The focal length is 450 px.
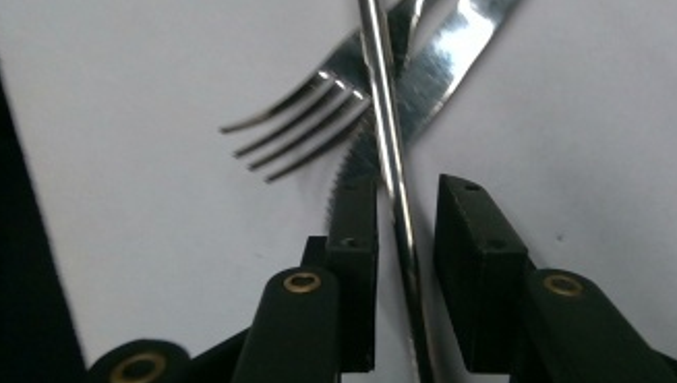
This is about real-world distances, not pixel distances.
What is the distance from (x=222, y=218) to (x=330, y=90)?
0.157ft

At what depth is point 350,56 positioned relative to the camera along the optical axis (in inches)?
5.24

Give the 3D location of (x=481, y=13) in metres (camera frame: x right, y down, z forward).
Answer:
(0.043, -0.053, 0.130)

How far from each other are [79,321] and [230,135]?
64 millimetres

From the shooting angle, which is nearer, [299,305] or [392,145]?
[299,305]

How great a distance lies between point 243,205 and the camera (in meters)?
0.13

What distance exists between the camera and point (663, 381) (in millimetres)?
46

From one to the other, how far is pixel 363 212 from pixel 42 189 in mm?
109

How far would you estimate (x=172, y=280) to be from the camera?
12.3 centimetres

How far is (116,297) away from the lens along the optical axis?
0.409 ft

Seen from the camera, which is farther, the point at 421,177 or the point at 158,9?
the point at 158,9

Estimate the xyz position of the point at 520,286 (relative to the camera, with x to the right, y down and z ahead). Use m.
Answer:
(0.028, 0.015, 0.069)

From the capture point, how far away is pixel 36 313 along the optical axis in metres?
0.20

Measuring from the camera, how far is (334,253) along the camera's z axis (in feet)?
0.24

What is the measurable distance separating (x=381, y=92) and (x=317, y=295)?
75mm

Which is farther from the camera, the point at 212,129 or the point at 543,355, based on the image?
the point at 212,129

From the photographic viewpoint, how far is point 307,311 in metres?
0.06
